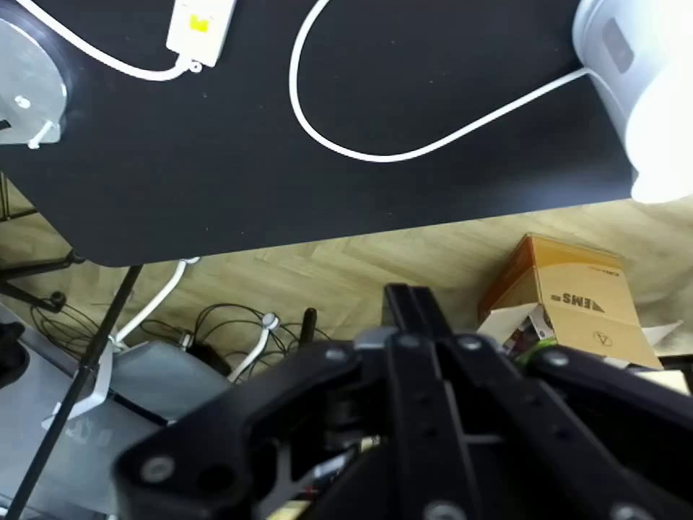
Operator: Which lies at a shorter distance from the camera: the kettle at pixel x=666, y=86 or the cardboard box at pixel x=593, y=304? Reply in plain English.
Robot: Between the kettle at pixel x=666, y=86 and the cardboard box at pixel x=593, y=304, the one more in the foreground is the kettle.
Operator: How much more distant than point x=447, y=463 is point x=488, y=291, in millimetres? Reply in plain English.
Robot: Point x=488, y=291 is more remote from the camera than point x=447, y=463 by 1939 mm.
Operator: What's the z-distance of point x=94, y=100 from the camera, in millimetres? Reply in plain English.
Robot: Point x=94, y=100 lies at roughly 627 mm from the camera.
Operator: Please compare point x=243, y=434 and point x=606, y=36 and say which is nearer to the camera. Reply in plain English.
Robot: Of point x=243, y=434 and point x=606, y=36, the one in front from the camera's view is point x=243, y=434.
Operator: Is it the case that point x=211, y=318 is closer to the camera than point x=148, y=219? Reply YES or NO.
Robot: NO
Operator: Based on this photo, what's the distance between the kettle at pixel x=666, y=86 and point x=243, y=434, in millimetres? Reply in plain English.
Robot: The 3D distance between the kettle at pixel x=666, y=86 and point x=243, y=434 comes to 388 mm.
